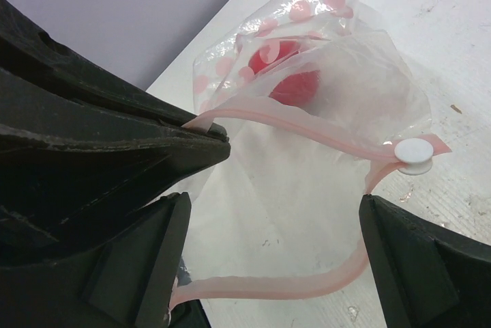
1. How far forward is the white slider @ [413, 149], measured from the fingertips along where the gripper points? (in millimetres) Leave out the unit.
5
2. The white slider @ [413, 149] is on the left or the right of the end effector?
right
